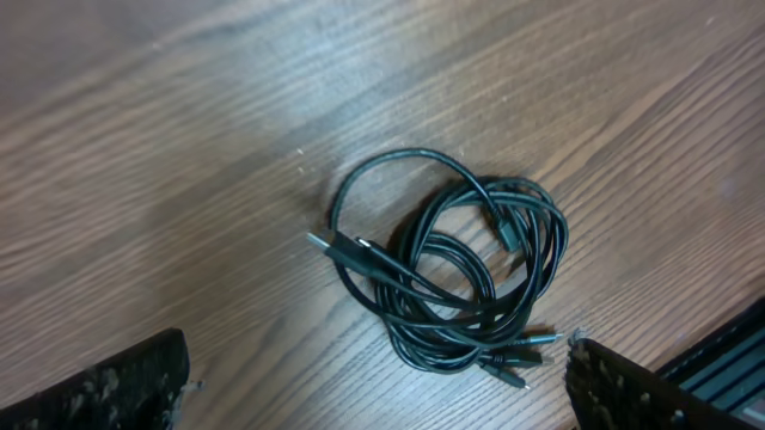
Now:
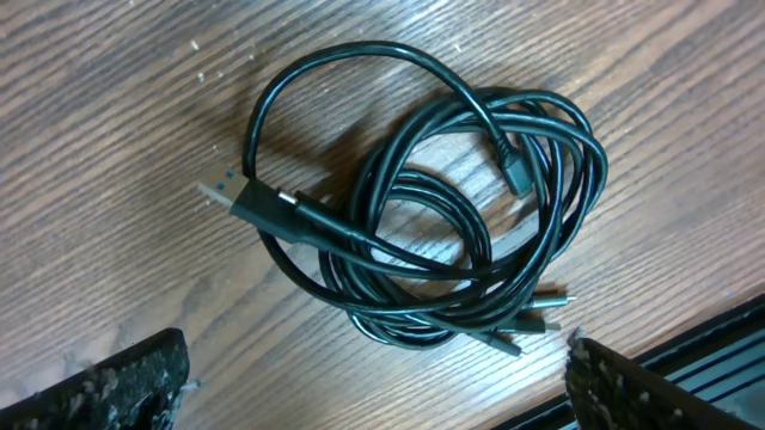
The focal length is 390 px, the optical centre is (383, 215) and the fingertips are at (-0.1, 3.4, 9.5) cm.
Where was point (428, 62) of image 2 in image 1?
[448, 160]
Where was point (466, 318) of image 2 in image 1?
[483, 337]
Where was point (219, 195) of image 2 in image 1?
[320, 240]
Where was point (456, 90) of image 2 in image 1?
[465, 177]
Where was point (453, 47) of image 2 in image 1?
[459, 152]
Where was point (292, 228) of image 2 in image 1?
[365, 264]
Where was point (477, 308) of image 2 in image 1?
[490, 331]
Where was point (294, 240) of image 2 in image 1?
[366, 273]
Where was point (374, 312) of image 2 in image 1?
[417, 326]
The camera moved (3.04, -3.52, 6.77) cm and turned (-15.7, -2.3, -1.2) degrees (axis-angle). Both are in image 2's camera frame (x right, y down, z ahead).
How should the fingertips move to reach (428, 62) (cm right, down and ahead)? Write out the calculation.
In image 1: (448, 160)
Lens distortion: small
With the camera's turn undone = (448, 160) rotated by (15.7, 2.3, 1.2) degrees = (473, 44)
Disparity in x = 473 − 428 = 45 px
Pixels from centre = 473 − 383 = 90 px
Depth = (focal length × move right − pixels from centre × move ahead) / disparity = (390 × 3.04 − 90 × 6.77) / 45 = (1185.6 − 609.3) / 45 = 576.3 / 45 = 12.8 cm
Right of the camera = (x − centre x) × depth / focal length = (428 − 383) × 12.8 / 390 = 1.5 cm
Down from the camera = (y − centre y) × depth / focal length = (62 − 215) × 12.8 / 390 = -5.0 cm
From the fingertips = (right, down, depth) − fingertips = (1.5, -5.0, 12.8) − (-0.1, 3.4, 9.5) = (1.6, -8.4, 3.3) cm
Between the fingers? no
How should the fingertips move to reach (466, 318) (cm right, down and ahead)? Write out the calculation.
In image 1: (483, 337)
Lens distortion: small
With the camera's turn undone = (483, 337) rotated by (15.7, 2.3, 1.2) degrees = (493, 229)
Disparity in y = 229 − 318 = -89 px
Pixels from centre = 229 − 215 = 14 px
Depth = (focal length × move down − pixels from centre × move ahead) / disparity = (390 × (-3.52) − 14 × 6.77) / (-89) = (-1372.8 − 94.78) / (-89) = -1467.58 / (-89) = 16.5 cm
Right of the camera = (x − centre x) × depth / focal length = (466 − 383) × 16.5 / 390 = 3.5 cm
Down from the camera = (y − centre y) × depth / focal length = (318 − 215) × 16.5 / 390 = 4.4 cm
From the fingertips = (right, down, depth) − fingertips = (3.5, 4.4, 16.5) − (-0.1, 3.4, 9.5) = (3.6, 1.0, 7.0) cm
Between the fingers? no
